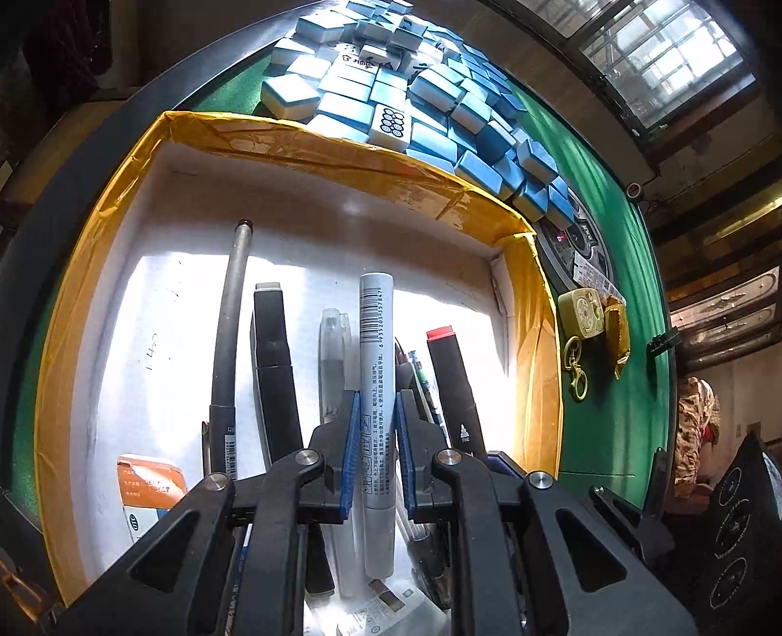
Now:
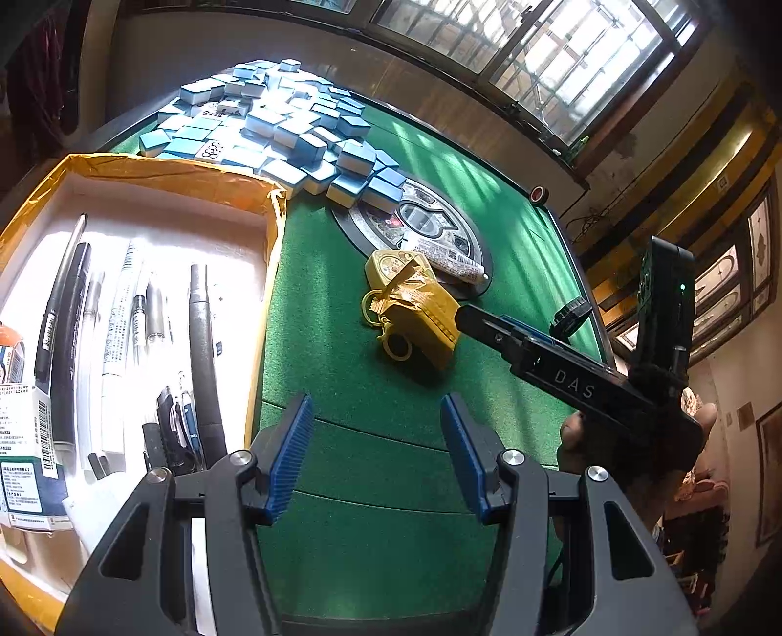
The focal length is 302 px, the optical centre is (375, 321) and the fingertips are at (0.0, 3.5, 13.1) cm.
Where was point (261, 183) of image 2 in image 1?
[509, 214]
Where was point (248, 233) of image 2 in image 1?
[468, 263]
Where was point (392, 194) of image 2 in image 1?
[566, 210]
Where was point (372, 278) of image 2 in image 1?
[568, 321]
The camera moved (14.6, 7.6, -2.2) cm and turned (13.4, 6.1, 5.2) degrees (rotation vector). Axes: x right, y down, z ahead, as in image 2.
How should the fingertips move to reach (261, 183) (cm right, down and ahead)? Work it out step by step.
In image 1: (509, 214)
Lens distortion: too large to triangulate
Depth ≈ 20.3 cm
Right of the camera ≈ -8.8 cm
Down from the camera ≈ -10.6 cm
Offset = (right, down, depth) − fingertips = (-8.8, -10.6, 20.3) − (0.0, 3.5, 13.1) = (-8.8, -14.1, 7.2) cm
Between the fingers? no
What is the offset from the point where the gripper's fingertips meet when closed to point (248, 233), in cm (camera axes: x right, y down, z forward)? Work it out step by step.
In image 1: (468, 263)
Lens distortion: too large to triangulate
Depth ≈ 21.9 cm
Right of the camera ≈ -10.2 cm
Down from the camera ≈ -7.1 cm
Offset = (right, down, depth) − fingertips = (-10.2, -7.1, 21.9) − (0.0, 3.5, 13.1) = (-10.2, -10.6, 8.8) cm
Between the fingers? no
